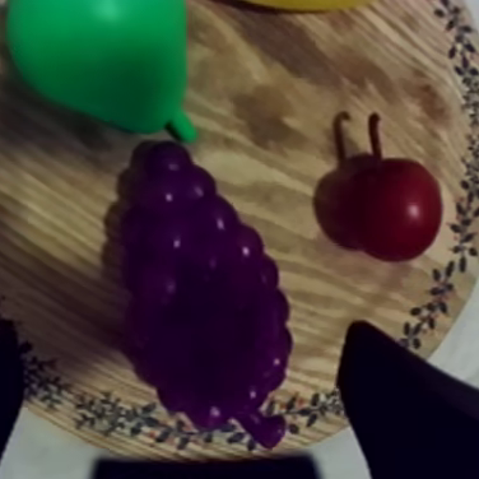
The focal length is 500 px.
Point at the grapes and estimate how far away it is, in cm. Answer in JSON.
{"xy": [201, 300], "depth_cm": 18.4}
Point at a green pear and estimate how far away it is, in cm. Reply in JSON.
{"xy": [105, 59], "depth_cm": 16.1}
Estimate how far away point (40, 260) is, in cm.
21.4
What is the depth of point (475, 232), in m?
0.253
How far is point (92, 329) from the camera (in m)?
0.223
